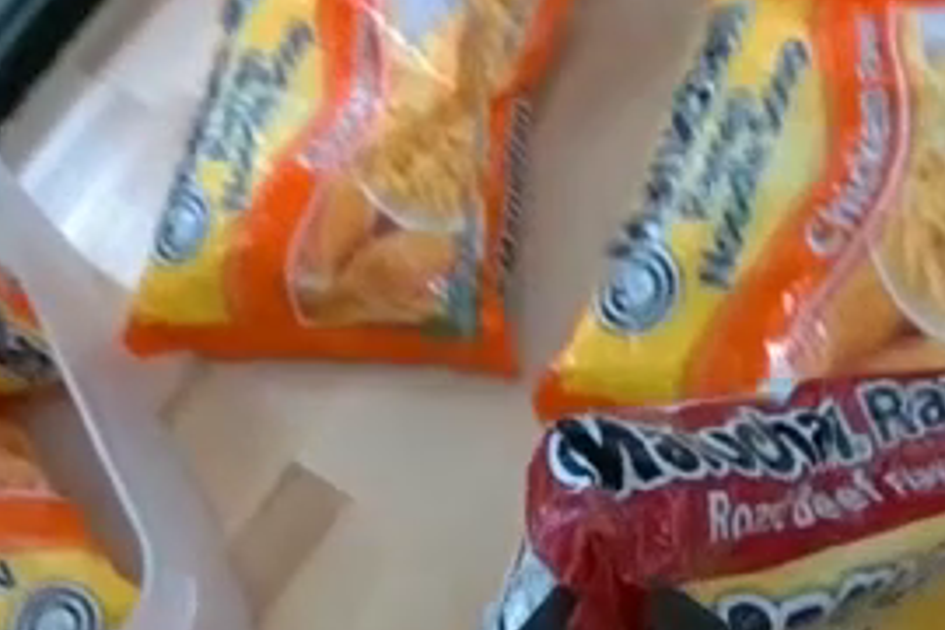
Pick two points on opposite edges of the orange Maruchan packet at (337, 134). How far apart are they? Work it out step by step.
True size ≈ 9.6 cm
Endpoints: (202, 112), (523, 165)
Size in the image = sqrt((523 - 202)^2 + (165 - 112)^2) = 325 px
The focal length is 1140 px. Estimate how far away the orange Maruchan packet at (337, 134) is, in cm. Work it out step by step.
Distance from the camera = focal length * true size / size in the image = 1140 * 9.6 / 325 = 33.7 cm
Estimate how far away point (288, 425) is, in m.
0.331
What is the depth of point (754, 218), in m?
0.275
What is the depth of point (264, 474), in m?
0.327
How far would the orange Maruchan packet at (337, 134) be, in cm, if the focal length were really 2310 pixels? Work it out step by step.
Distance from the camera = focal length * true size / size in the image = 2310 * 9.6 / 325 = 68.2 cm
